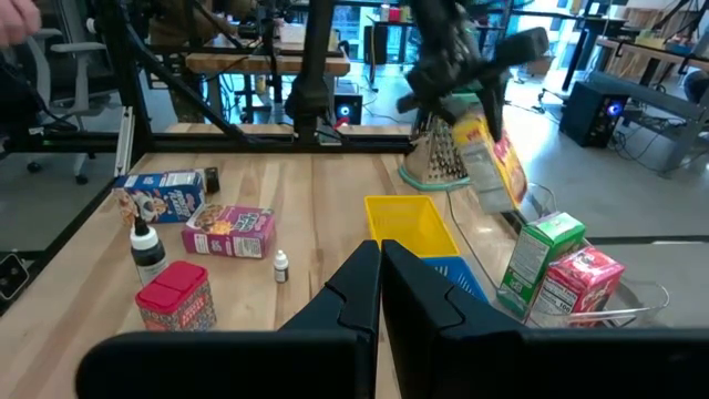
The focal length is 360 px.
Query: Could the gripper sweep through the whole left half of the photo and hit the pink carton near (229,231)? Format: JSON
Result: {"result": "yes"}
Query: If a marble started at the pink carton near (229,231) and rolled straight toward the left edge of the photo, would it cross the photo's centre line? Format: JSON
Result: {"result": "no"}
